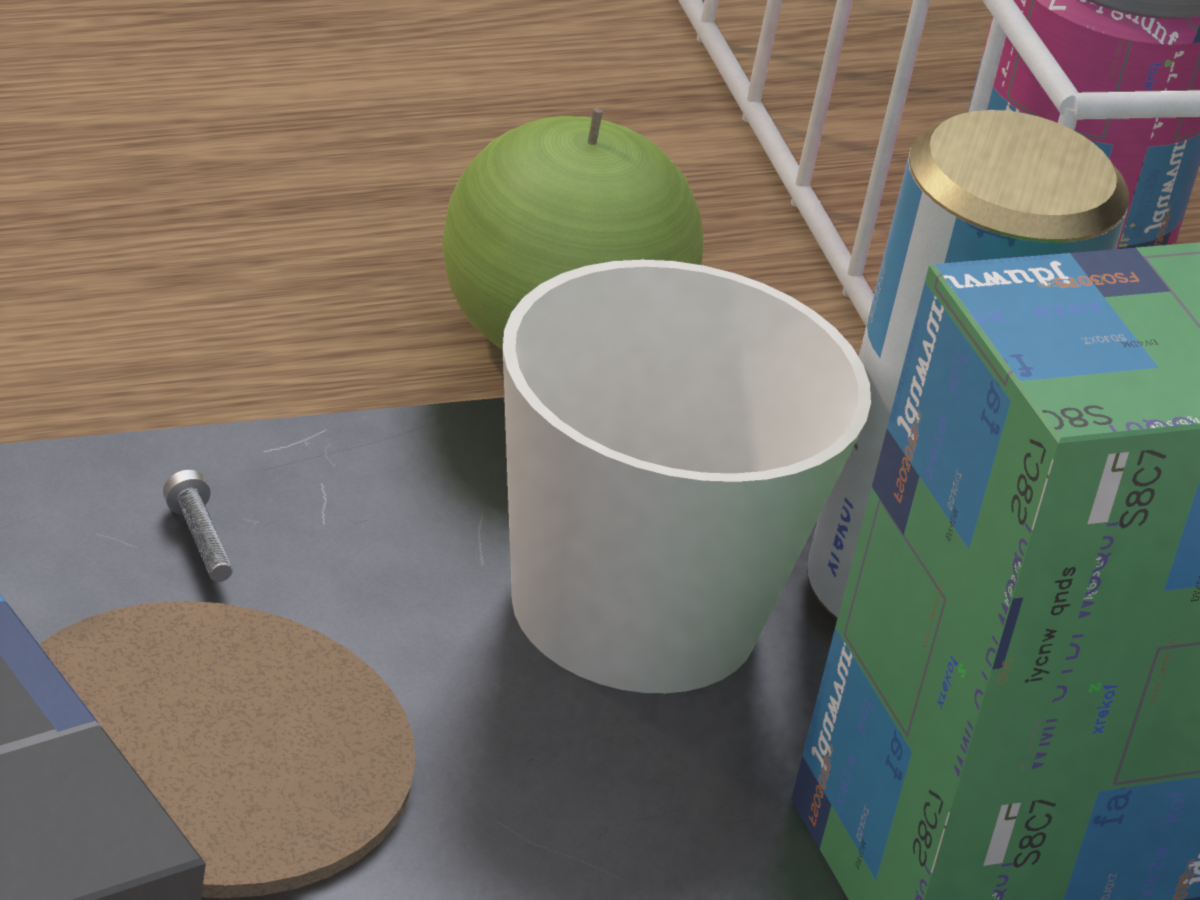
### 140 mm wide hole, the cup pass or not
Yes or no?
Yes.

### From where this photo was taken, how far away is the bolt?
That's 918 mm.

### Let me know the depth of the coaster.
859 mm.

